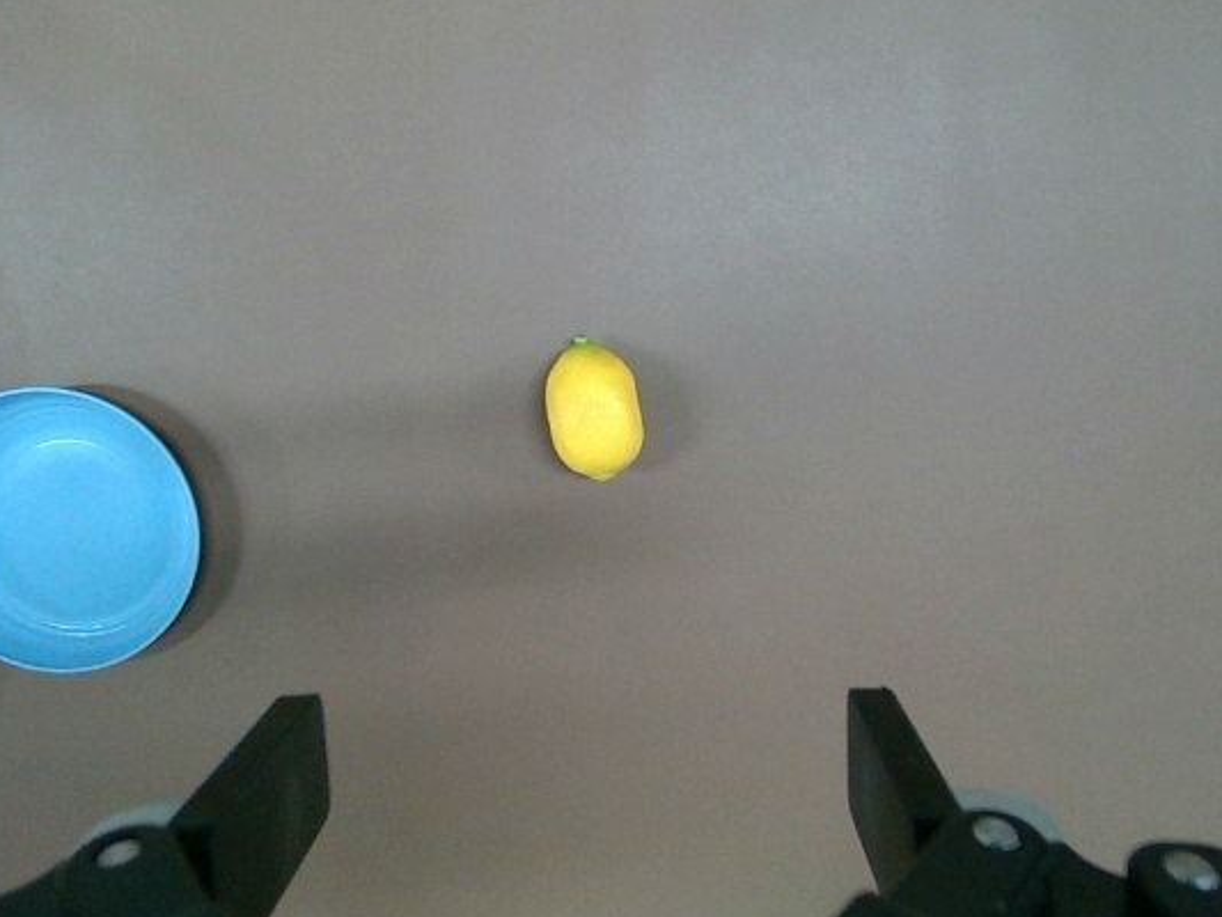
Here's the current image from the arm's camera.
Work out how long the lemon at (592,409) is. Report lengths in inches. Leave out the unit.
3.6

